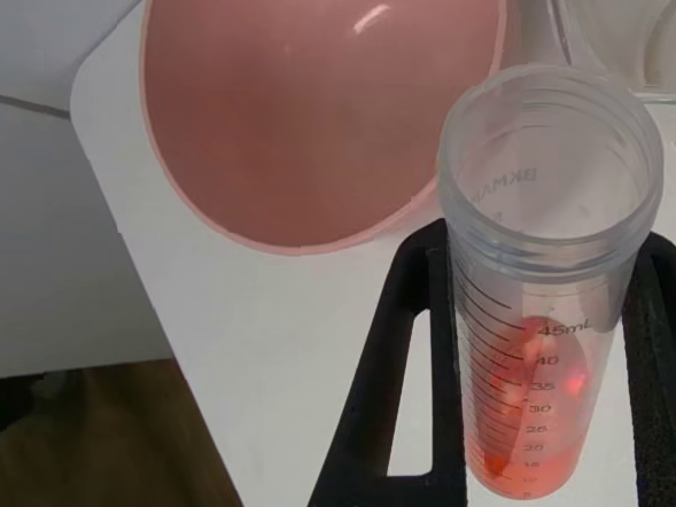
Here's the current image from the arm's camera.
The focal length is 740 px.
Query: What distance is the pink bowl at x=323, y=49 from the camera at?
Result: about 33.2cm
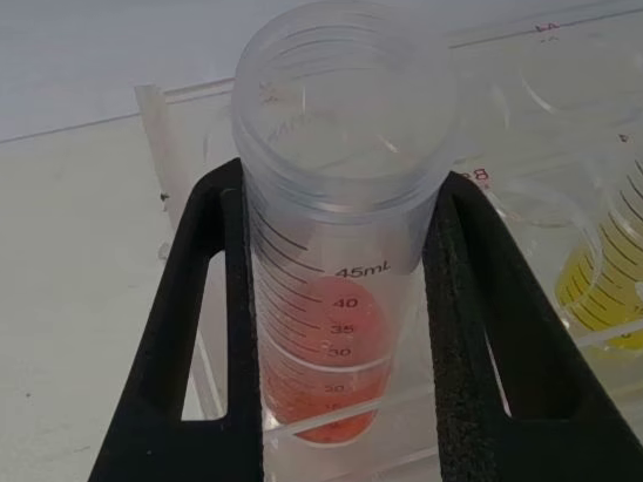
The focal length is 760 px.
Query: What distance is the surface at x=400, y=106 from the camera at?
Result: about 10.8cm
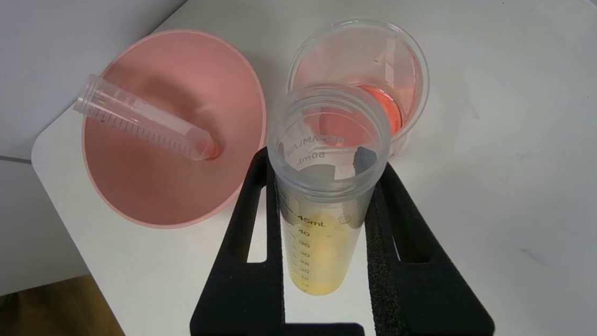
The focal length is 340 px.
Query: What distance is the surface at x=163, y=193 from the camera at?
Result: about 29.2cm
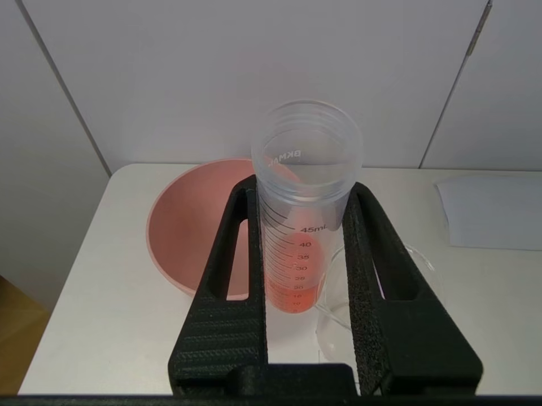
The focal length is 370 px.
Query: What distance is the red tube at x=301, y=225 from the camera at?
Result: about 11.4cm
